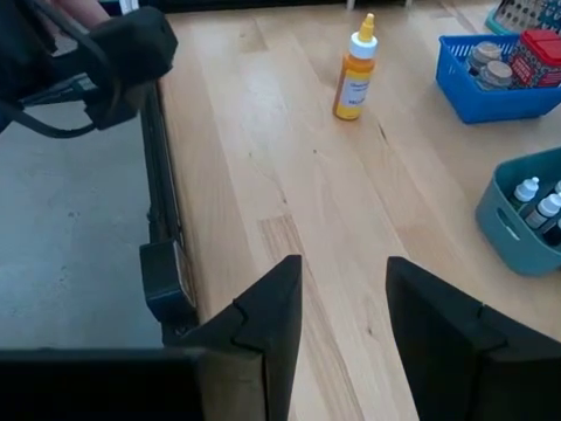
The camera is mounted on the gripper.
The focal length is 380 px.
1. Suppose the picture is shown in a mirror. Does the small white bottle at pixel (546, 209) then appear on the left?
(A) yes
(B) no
A
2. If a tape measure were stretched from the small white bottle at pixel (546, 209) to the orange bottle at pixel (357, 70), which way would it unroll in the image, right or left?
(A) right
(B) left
B
